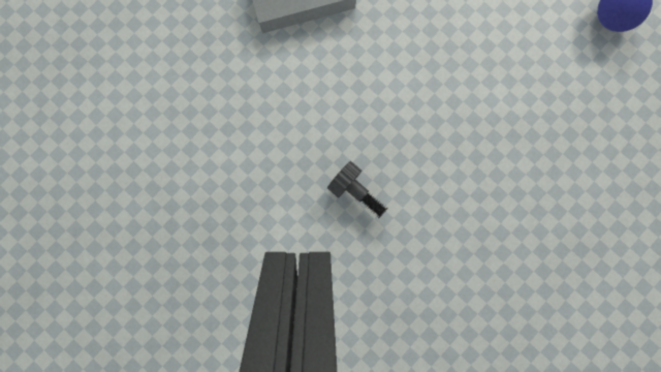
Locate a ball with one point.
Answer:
(623, 13)

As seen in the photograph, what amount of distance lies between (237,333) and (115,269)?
0.302 feet

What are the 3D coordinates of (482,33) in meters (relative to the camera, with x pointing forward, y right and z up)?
(0.330, 0.106, 0.106)

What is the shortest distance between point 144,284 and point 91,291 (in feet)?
0.115

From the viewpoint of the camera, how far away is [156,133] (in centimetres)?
32.5

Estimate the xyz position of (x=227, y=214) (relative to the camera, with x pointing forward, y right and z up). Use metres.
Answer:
(0.319, -0.069, -0.019)

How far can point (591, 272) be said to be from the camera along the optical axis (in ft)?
1.027

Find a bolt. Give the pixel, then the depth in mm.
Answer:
(354,188), 303 mm

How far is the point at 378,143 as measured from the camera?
0.323 metres

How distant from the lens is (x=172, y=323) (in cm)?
31.2

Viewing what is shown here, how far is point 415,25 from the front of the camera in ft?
1.087

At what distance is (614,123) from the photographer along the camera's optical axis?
1.060 feet

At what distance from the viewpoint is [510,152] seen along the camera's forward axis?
1.055 feet

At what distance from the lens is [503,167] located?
320 millimetres

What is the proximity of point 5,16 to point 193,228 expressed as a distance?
203 millimetres

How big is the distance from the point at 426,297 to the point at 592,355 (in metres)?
0.113
